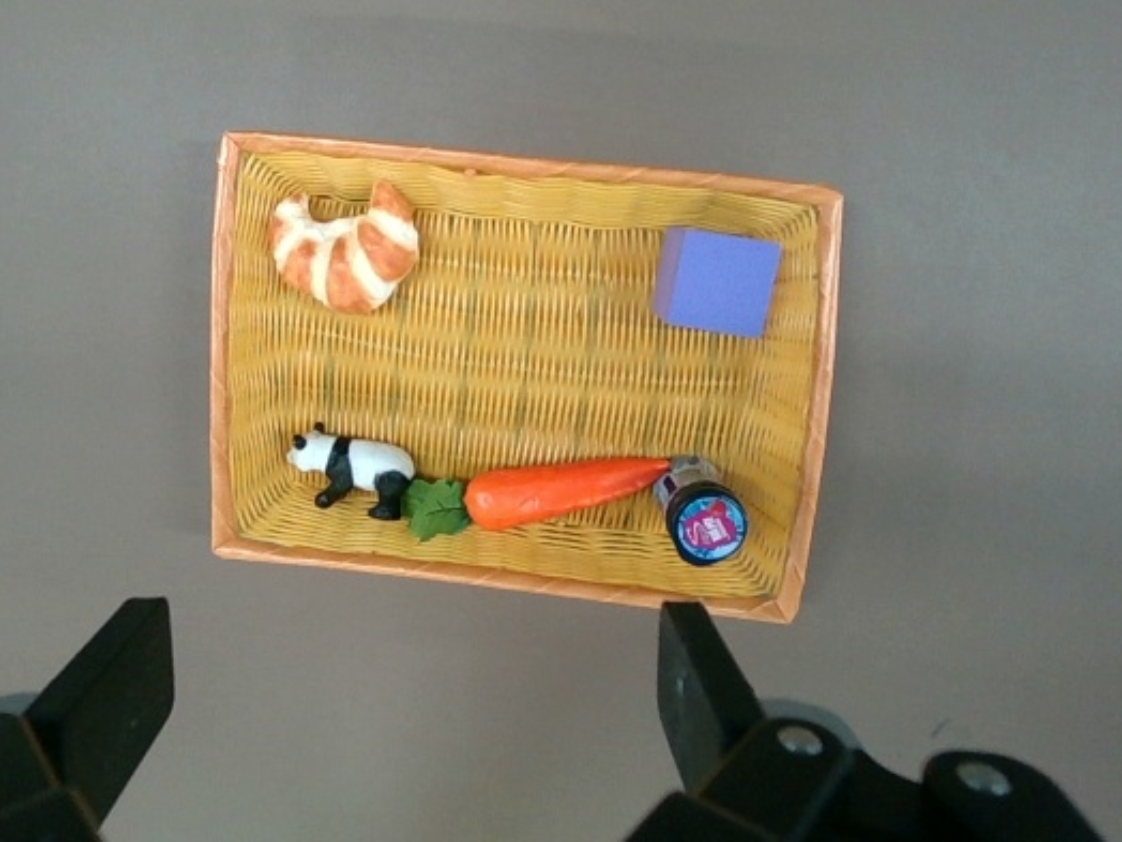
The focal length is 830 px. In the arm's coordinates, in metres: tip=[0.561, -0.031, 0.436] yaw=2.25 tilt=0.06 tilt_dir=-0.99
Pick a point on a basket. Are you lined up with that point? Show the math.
Basket: pixel (519, 350)
Where the gripper would land: (492, 373)
Error right in the picture ≈ 0.020 m
Error up in the picture ≈ 0.017 m
Picture right, in the arm's axes = (cos(yaw), sin(yaw)) = (cos(2.25), sin(2.25)) = (-0.628, 0.778)
Picture up, in the arm's axes = (-sin(yaw), cos(yaw)) = (-0.778, -0.628)
Move = error right × picture right + error up × picture up = 0.020 × (-0.628, 0.778) + 0.017 × (-0.778, -0.628) = (-0.026, 0.005) m
Goal = tip + move = (0.561, -0.031) + (-0.026, 0.005) = (0.535, -0.026) m
Length of the move = √((-0.026)² + 0.005²) = 0.026 m
Lined up (within 0.02 m)? 0.026 ≥ 0.02, so no
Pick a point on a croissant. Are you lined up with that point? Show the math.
Croissant: pixel (347, 262)
Where the gripper would land: (492, 373)
Error right in the picture ≈ -0.092 m
Error up in the picture ≈ 0.081 m
Picture right, in the arm's axes = (cos(yaw), sin(yaw)) = (cos(2.25), sin(2.25)) = (-0.628, 0.778)
Picture up, in the arm's axes = (-sin(yaw), cos(yaw)) = (-0.778, -0.628)
Move = error right × picture right + error up × picture up = -0.092 × (-0.628, 0.778) + 0.081 × (-0.778, -0.628) = (-0.005, -0.122) m
Goal = tip + move = (0.561, -0.031) + (-0.005, -0.122) = (0.556, -0.153) m
Length of the move = √((-0.005)² + (-0.122)²) = 0.122 m
Lined up (within 0.02 m)? 0.122 ≥ 0.02, so no
